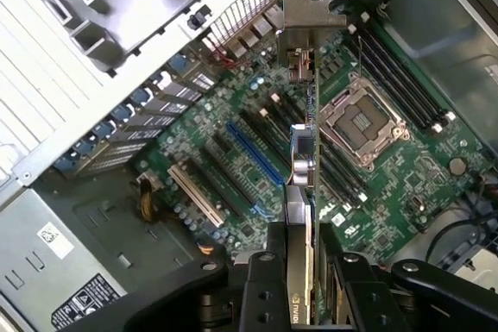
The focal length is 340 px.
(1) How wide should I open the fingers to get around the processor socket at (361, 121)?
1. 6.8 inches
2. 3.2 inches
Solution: 2
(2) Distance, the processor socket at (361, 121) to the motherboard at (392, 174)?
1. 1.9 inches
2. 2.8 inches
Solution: 2
